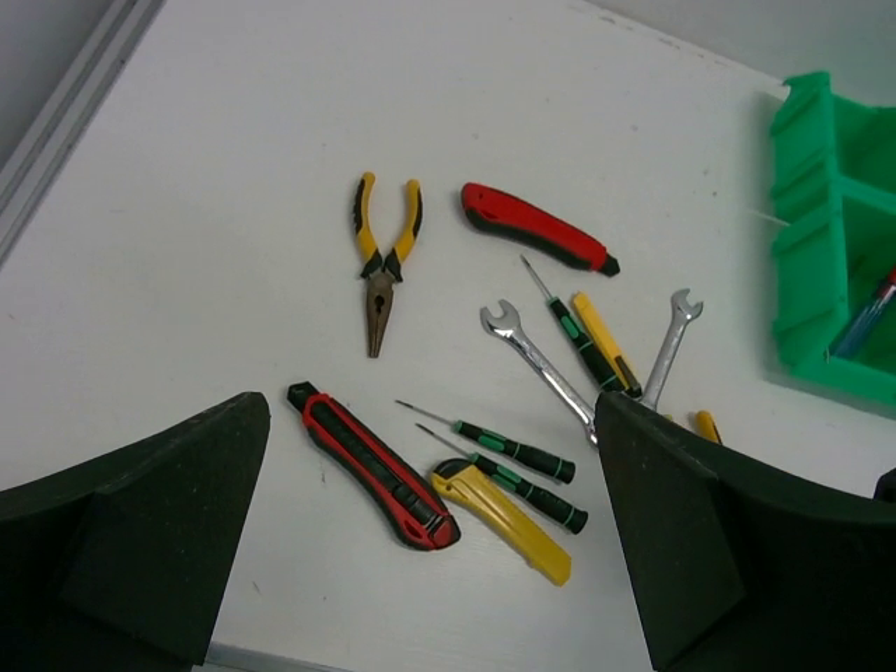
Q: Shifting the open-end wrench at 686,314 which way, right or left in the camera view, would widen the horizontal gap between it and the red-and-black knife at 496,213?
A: Right.
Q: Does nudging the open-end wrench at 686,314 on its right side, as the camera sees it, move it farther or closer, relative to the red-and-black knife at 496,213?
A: Closer.
